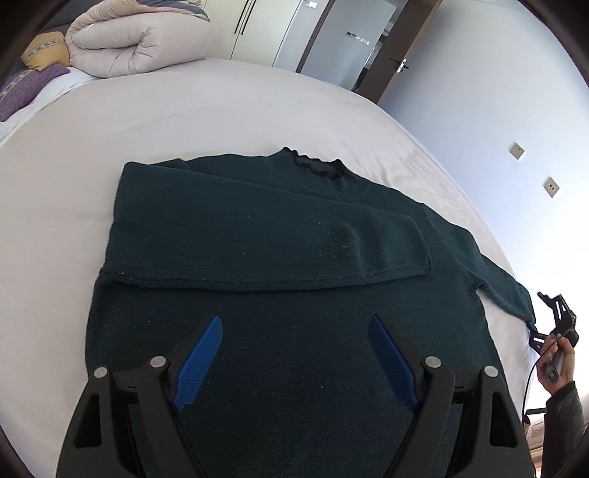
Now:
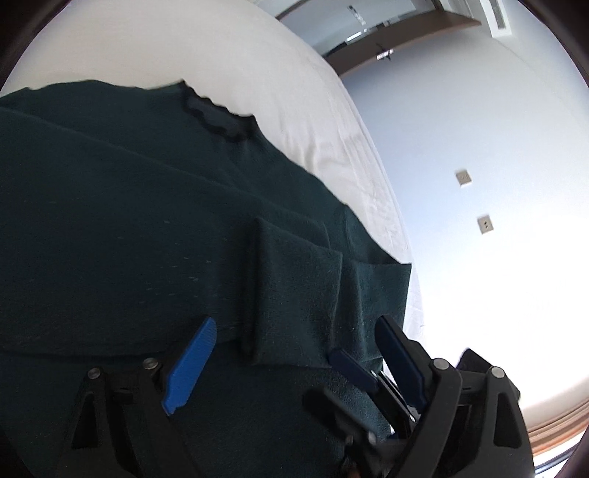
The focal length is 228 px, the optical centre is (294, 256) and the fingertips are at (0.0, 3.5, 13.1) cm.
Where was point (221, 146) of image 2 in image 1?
[328, 183]
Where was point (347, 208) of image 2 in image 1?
[424, 205]
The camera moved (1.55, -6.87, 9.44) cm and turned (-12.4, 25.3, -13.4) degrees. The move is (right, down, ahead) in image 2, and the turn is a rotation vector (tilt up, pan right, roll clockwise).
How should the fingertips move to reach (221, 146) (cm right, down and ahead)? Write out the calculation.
Match in image 1: (328, 183)
Lens distortion: too large to triangulate
Depth by eye ≈ 17.7 cm
Right of the camera ≈ -6.5 cm
Down from the camera ≈ -9.8 cm
From the fingertips = (right, down, depth) - fingertips = (-6.5, -9.8, 17.7) - (0.0, 3.5, 13.1) = (-6.5, -13.3, 4.6) cm
Would closing now pinch that exact spot? no
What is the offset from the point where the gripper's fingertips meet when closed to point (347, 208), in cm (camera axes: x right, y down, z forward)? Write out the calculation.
Match in image 1: (424, 205)
Lens distortion: large, but it mostly cancels out here
Corrected for the turn = (424, 205) rotated by (12.4, -25.3, 13.4) degrees = (328, 180)
Disparity in y = 180 - 208 = -28 px
Pixels from centre = 180 - 256 = -76 px
Depth = (focal length * move down - pixels from centre * move ahead) / disparity = (228 * (-6.87) - (-76) * 9.44) / (-28) = (-1566.36 - (-717.44)) / (-28) = -848.92 / (-28) = 30.3 cm
Right of the camera ≈ 7.3 cm
Down from the camera ≈ -6.7 cm
From the fingertips = (right, down, depth) - fingertips = (7.3, -6.7, 30.3) - (0.0, 3.5, 13.1) = (7.3, -10.2, 17.2) cm
Would closing now pinch that exact spot? no
